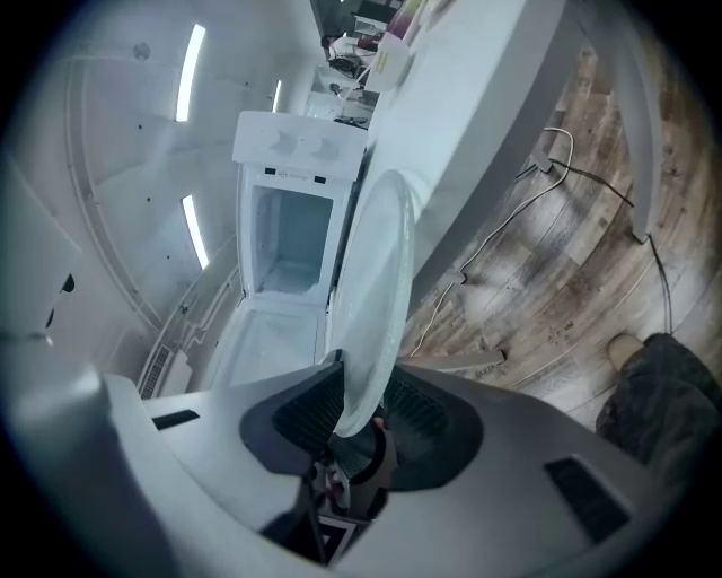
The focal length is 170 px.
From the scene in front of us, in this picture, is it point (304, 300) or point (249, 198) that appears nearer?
point (249, 198)

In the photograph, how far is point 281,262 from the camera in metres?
0.601

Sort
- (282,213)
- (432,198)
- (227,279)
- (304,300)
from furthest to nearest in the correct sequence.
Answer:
(227,279)
(282,213)
(304,300)
(432,198)

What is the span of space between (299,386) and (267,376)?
305 mm

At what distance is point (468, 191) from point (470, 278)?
0.961m

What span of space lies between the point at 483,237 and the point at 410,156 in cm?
92.4

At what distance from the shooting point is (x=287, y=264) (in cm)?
60.4

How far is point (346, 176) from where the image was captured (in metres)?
0.280

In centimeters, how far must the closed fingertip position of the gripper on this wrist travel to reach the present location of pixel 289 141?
34.0

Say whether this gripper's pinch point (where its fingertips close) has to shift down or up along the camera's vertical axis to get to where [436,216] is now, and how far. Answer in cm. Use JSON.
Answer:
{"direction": "up", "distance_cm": 9.0}

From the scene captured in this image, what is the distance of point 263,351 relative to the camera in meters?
0.326

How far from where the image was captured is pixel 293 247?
613mm

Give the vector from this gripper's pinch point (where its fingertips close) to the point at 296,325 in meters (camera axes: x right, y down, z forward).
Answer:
(-0.165, 0.054, 0.296)

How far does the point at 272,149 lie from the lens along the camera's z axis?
0.230 meters

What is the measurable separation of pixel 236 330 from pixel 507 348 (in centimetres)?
96.9

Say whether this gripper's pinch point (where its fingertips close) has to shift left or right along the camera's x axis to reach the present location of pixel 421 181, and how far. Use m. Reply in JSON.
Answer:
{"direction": "right", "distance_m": 0.041}

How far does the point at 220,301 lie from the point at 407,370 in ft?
13.352

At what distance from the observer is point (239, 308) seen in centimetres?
37.2

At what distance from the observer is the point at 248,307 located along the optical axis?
38.5 centimetres

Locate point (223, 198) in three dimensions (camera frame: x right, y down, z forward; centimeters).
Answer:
(-337.6, -203.9, 314.0)

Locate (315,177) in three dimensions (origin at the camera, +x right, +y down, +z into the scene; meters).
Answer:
(-0.097, -0.208, 0.298)

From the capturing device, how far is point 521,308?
1.834 ft

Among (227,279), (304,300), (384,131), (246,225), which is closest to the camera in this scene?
(384,131)

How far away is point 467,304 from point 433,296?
1.041ft

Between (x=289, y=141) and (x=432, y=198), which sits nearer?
(x=432, y=198)

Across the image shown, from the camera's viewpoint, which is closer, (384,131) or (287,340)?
(384,131)

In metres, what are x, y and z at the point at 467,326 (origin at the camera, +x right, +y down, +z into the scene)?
(0.567, 0.241, 0.841)
